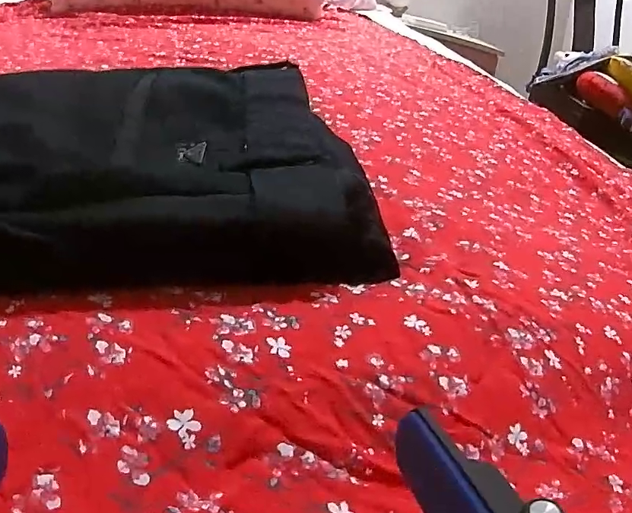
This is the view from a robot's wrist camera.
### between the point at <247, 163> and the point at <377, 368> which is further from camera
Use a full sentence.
Of the two, the point at <247, 163> and the point at <377, 368>, the farther is the point at <247, 163>.

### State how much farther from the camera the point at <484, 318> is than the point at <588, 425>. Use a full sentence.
Along the optical axis, the point at <484, 318> is offset behind the point at <588, 425> by 4.4 centimetres.

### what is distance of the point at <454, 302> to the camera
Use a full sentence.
The camera depth at the point at <454, 302> is 24.1 centimetres.

